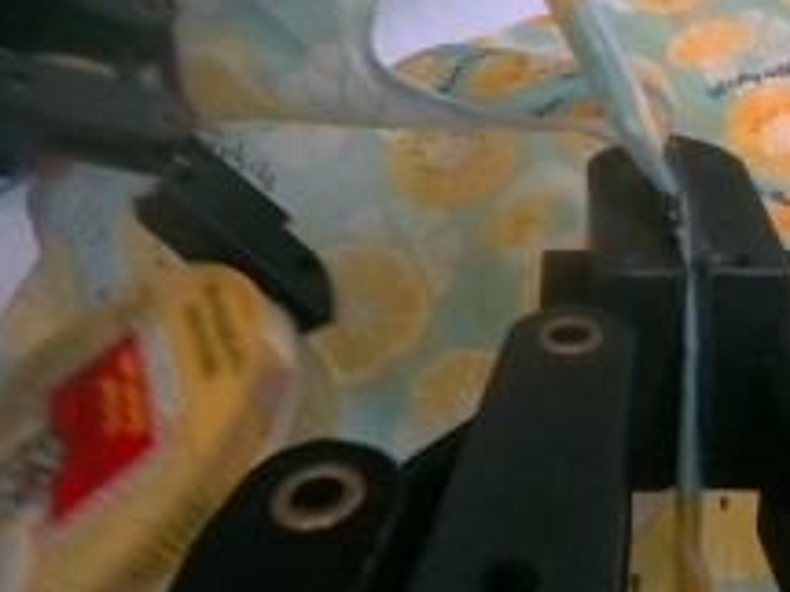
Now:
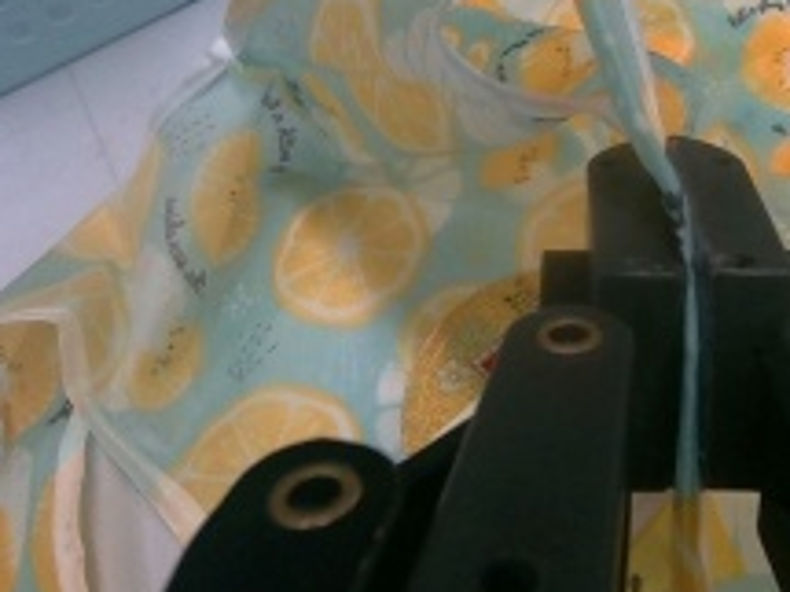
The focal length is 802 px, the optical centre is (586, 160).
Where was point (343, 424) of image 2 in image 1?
hidden
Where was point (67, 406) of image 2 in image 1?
hidden
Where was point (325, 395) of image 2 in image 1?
hidden
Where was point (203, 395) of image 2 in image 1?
hidden
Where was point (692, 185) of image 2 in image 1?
on the gripper
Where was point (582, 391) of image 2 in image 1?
on the gripper
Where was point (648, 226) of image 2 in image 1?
on the gripper
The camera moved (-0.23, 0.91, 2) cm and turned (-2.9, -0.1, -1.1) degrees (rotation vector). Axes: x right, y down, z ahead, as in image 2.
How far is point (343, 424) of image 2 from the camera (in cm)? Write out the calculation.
Match in image 1: hidden, so can't triangulate
Depth ≈ 21.1 cm
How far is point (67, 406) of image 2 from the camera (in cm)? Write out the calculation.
Match in image 1: hidden, so can't triangulate
Depth ≈ 21.5 cm
